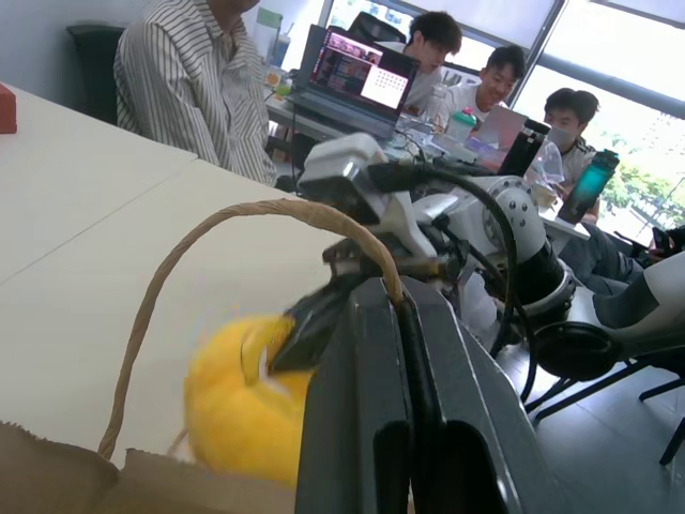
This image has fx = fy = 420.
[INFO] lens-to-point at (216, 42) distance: 105 cm
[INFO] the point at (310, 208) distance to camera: 10 cm
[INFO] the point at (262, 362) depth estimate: 17 cm
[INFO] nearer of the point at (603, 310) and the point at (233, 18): the point at (603, 310)
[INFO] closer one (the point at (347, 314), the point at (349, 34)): the point at (347, 314)
